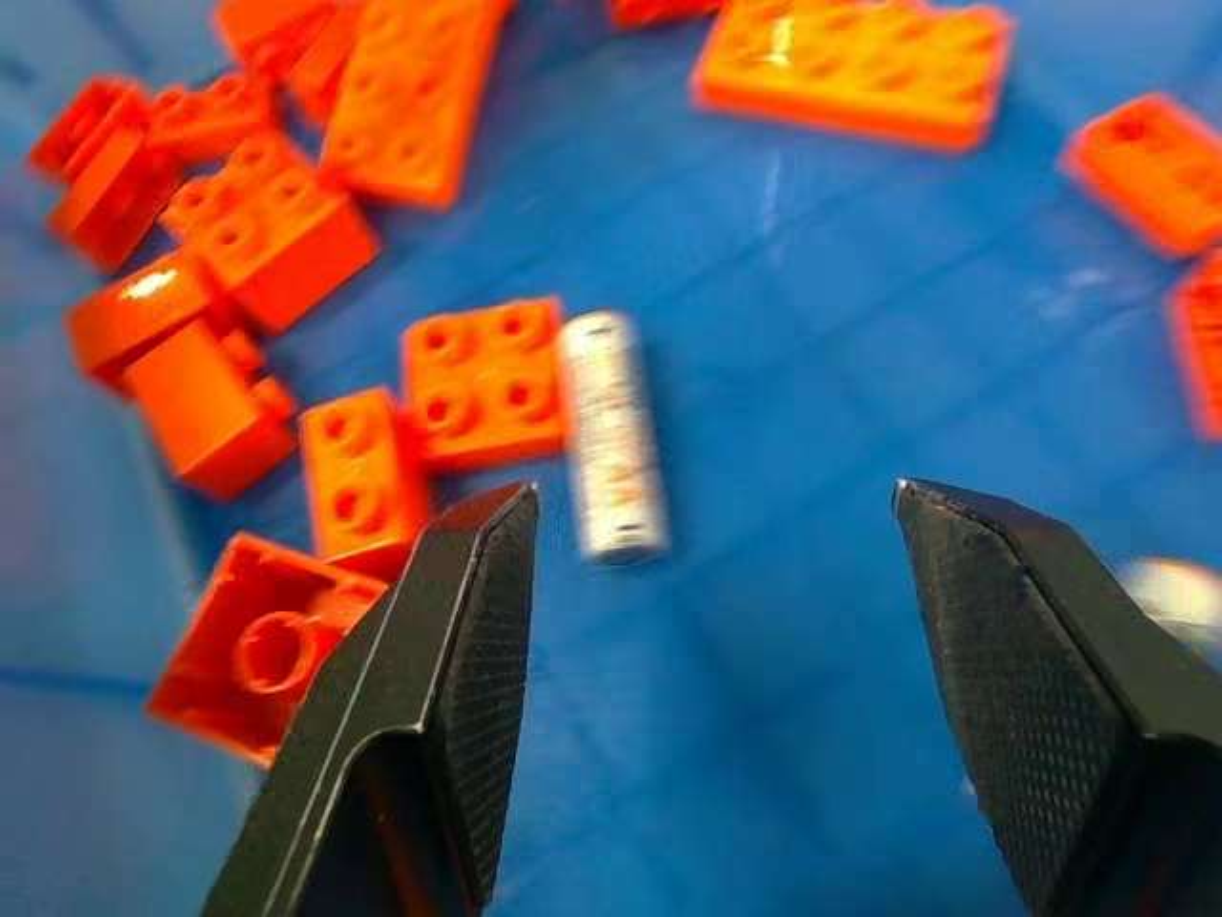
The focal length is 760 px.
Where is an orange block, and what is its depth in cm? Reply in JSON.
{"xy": [482, 379], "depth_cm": 15.2}
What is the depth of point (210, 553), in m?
0.152
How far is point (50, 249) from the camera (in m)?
0.192
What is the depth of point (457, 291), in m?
0.173
